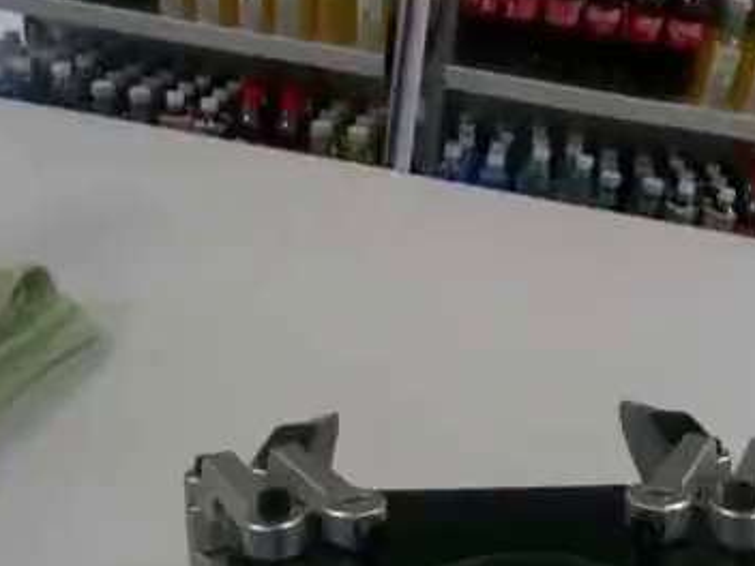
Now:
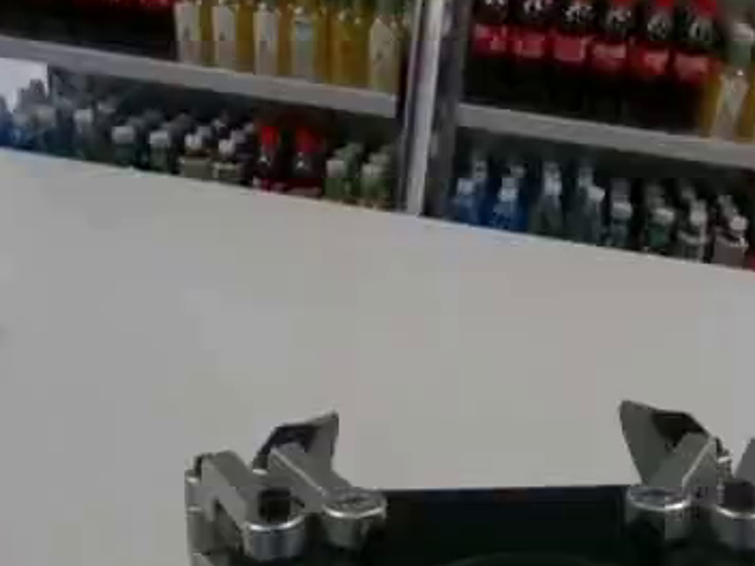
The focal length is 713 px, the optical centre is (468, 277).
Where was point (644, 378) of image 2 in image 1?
[629, 343]
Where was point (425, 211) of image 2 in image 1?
[411, 174]
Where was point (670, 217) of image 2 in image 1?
[658, 187]
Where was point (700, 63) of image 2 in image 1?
[694, 29]
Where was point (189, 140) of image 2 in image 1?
[171, 96]
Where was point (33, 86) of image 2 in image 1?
[8, 37]
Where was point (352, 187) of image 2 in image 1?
[339, 148]
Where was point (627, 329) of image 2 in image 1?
[613, 293]
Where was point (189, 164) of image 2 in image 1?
[170, 121]
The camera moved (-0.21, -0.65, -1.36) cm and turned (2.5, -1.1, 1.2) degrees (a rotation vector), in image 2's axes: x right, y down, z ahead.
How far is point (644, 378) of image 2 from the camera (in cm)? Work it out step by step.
Match in image 1: (629, 343)
Lens distortion: small
Without the rotation = (629, 343) rotated by (-2.5, 1.1, -1.2) degrees = (646, 371)
Shift in y = 371 - 378 = -7 px, too small to triangulate
Estimated depth ≈ 44.7 cm
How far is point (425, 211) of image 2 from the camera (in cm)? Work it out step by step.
Match in image 1: (411, 174)
Lens distortion: small
Without the rotation = (411, 174) rotated by (-2.5, 1.1, -1.2) degrees = (423, 207)
Shift in y = 207 - 211 = -4 px, too small to triangulate
Estimated depth ≈ 132.9 cm
